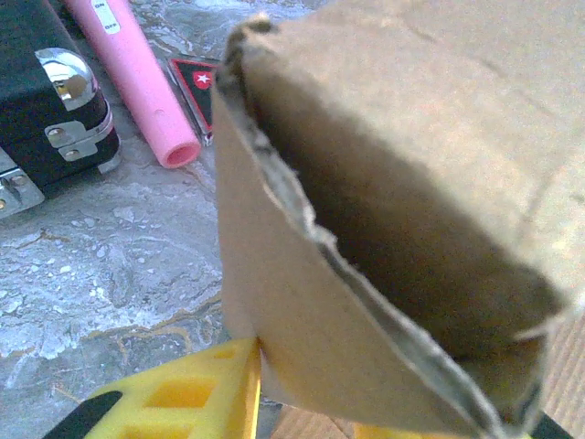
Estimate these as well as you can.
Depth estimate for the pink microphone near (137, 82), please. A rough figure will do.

The depth is 7in.

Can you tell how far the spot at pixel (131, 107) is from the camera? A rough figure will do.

Approximately 7in.

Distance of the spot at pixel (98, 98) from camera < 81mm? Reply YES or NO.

NO

